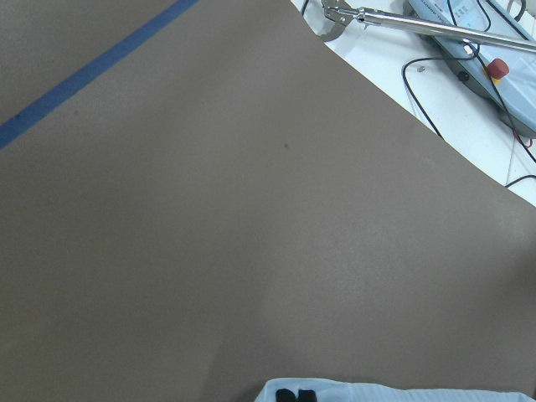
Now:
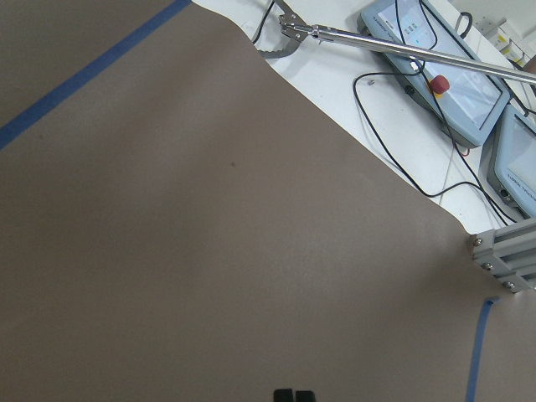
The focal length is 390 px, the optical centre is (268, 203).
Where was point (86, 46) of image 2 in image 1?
[125, 17]
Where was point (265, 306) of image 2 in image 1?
[331, 307]
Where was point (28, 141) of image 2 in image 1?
[63, 117]
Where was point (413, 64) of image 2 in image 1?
[467, 47]
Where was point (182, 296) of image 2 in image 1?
[236, 293]
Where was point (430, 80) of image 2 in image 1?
[486, 64]
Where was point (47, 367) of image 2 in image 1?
[83, 375]
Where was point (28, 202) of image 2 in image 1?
[62, 183]
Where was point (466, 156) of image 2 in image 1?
[529, 147]
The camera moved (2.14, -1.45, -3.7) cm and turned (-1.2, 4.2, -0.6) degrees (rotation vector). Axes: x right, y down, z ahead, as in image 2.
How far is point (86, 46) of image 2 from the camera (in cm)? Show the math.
In image 1: (125, 17)
Lens distortion: small
Without the rotation = (125, 17) rotated by (1.2, -4.2, 0.6) degrees = (92, -1)
Shift in y = -1 - 46 = -47 px
Pixels from centre = -1 - 203 = -204 px
Depth = (focal length × move down - pixels from centre × move ahead) / shift = (390 × (-1.45) - (-204) × (-3.7)) / (-47) = (-565.5 - 754.8) / (-47) = -1320.3 / (-47) = 28.1 cm
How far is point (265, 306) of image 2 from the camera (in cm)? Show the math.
In image 1: (331, 307)
Lens distortion: small
Without the rotation = (331, 307) rotated by (1.2, -4.2, 0.6) degrees = (301, 298)
Shift in x = 301 - 265 = 36 px
Pixels from centre = 301 - 268 = 33 px
Depth = (focal length × move right - pixels from centre × move ahead) / shift = (390 × 2.14 - 33 × (-3.7)) / 36 = (834.6 - (-122.1)) / 36 = 956.7 / 36 = 26.6 cm
